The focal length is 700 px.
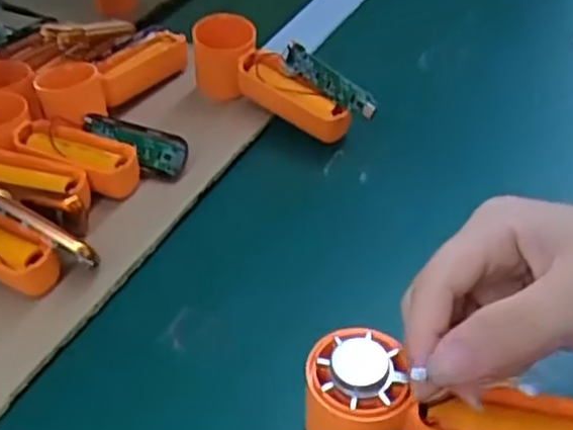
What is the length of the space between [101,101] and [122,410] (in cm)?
24.3

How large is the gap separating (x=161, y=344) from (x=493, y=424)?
0.541 feet

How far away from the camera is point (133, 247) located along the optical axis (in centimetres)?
40.2

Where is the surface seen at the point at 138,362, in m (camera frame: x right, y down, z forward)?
(-0.075, 0.075, 0.351)

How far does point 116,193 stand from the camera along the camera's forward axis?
43.1 cm

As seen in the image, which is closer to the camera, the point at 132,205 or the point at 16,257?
the point at 16,257

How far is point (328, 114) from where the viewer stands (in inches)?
18.06

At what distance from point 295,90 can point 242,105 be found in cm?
5.0

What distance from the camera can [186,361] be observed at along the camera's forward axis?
352mm

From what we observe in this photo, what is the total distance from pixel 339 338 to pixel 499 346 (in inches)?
2.87

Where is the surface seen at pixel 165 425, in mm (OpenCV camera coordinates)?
(-58, 100, 328)

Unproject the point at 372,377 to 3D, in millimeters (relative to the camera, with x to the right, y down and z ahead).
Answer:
(33, 64, 277)

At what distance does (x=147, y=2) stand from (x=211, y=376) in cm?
43.7

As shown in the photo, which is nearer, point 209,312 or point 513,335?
point 513,335

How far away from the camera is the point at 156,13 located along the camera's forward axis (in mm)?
677

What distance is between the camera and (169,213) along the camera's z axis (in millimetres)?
425

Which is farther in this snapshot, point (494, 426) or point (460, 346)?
point (494, 426)

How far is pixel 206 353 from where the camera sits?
0.358 meters

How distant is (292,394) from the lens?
349 millimetres

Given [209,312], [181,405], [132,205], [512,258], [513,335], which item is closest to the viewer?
[513,335]

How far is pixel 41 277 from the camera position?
14.53 inches

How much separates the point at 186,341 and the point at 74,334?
6.1cm

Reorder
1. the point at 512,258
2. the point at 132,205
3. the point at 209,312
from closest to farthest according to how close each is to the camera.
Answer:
the point at 512,258 < the point at 209,312 < the point at 132,205
